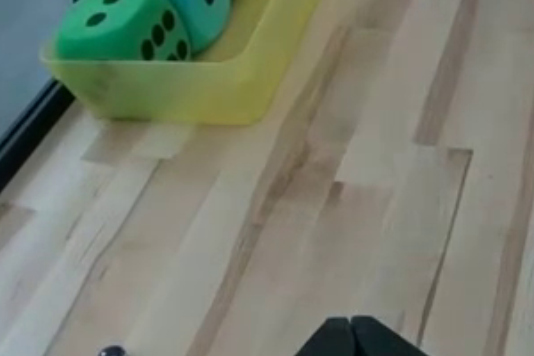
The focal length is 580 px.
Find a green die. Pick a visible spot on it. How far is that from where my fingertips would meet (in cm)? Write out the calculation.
Where the fingertips would meet: pixel (352, 337), depth ≈ 11.0 cm
Green die: pixel (121, 25), depth ≈ 43.1 cm
Forward = object depth - fingertip depth = 43.1 - 11.0 = 32.1 cm
Right of the fingertips ≈ -14.3 cm
Down from the fingertips ≈ -17.7 cm
Distance = sqrt(forward^2 + right^2 + down^2) = sqrt(32.1^2 + (-14.3)^2 + (-17.7)^2) = 39.3 cm
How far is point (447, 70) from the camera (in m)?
0.445
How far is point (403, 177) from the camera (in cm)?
39.1
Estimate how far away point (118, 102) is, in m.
0.471
